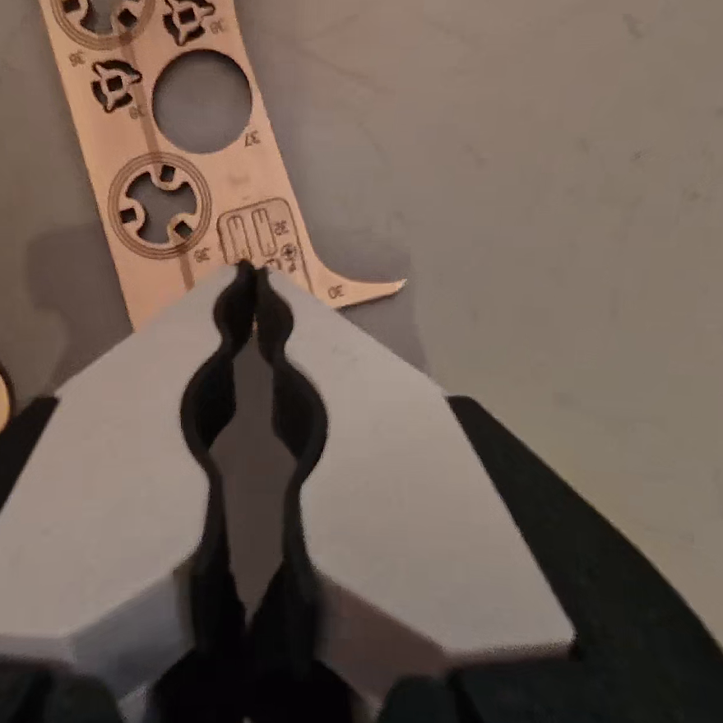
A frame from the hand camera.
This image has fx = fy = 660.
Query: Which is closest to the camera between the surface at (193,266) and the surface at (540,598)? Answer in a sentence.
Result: That's the surface at (540,598).
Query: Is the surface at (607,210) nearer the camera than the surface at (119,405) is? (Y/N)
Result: N.
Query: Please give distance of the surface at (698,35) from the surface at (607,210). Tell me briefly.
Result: Around 4.4 centimetres.
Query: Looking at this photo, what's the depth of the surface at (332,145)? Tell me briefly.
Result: Depth: 16.0 centimetres.
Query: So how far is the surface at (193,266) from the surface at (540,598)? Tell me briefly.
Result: Best guess: 11.6 centimetres.
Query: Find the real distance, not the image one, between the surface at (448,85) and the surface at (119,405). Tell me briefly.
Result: Close to 11.5 centimetres.
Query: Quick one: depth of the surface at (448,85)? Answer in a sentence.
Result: That's 16.1 centimetres.
